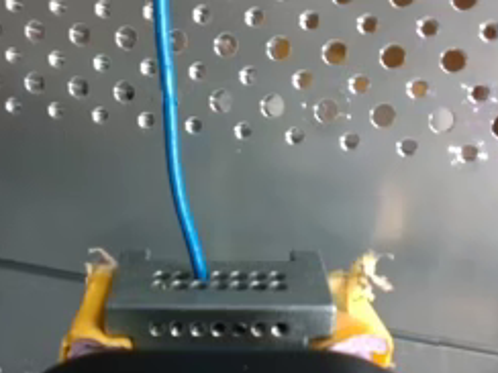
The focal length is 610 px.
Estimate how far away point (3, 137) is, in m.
0.26
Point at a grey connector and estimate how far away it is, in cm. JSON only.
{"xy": [235, 316], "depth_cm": 11.3}
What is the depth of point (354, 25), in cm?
21.4
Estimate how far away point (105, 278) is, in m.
0.13
